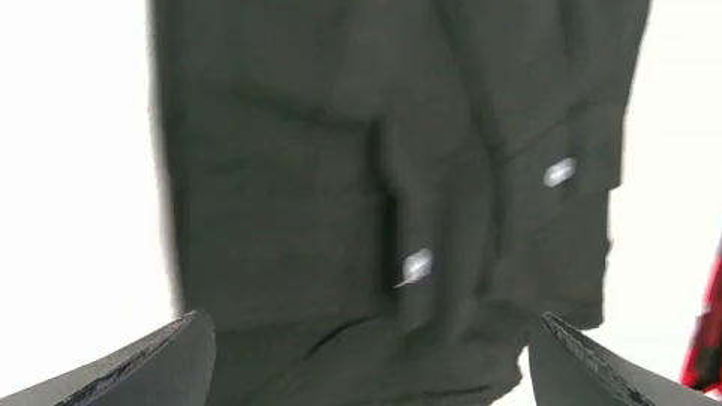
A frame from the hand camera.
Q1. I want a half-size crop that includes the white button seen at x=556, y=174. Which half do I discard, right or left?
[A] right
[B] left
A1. B

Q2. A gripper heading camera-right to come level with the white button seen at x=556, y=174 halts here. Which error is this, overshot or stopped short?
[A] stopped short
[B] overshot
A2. A

